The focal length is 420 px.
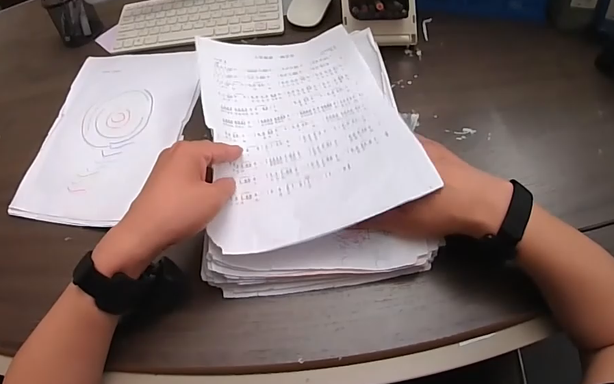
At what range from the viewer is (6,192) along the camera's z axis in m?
0.437

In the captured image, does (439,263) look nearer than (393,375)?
No

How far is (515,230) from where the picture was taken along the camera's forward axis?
0.318 m

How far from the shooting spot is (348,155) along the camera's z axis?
0.398 meters

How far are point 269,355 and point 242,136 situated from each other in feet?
0.722

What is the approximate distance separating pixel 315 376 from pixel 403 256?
131 millimetres

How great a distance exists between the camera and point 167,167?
318 millimetres

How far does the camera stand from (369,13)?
51.8cm

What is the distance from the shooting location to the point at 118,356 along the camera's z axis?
334 millimetres

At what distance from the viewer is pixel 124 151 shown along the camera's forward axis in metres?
0.474

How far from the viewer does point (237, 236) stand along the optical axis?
0.354m

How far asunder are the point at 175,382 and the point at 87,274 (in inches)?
5.27

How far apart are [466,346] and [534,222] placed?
12.8 cm

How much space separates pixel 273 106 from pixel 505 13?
1.480 feet

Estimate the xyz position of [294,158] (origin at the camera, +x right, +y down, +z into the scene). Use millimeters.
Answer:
(-12, -33, 411)

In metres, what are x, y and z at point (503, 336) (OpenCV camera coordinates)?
(0.200, 0.144, 0.367)

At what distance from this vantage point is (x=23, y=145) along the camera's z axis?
48.4 cm

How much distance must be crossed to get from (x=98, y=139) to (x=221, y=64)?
18.6 cm

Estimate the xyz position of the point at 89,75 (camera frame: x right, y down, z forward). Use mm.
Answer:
(-325, -174, 555)

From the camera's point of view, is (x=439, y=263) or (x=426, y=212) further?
(x=439, y=263)
